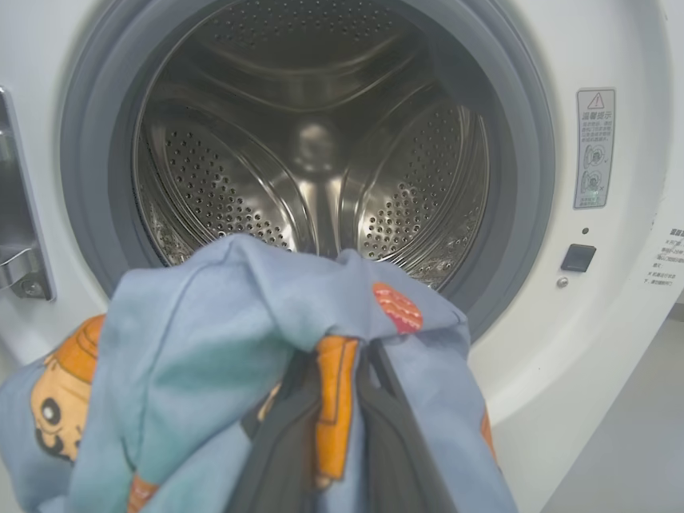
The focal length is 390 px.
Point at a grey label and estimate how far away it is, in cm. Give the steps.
Position in the image: (594, 98)
Edge pixels: (593, 207), (596, 89)
Size in pixels = sqrt((596 - 593)^2 + (207 - 89)^2) = 118 px
True size: about 8.2 cm
Depth = focal length * true size / size in pixels = 390 * 8.2 / 118 = 27.1 cm
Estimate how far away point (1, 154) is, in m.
0.228
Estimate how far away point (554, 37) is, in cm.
23.1
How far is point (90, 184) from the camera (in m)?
0.249
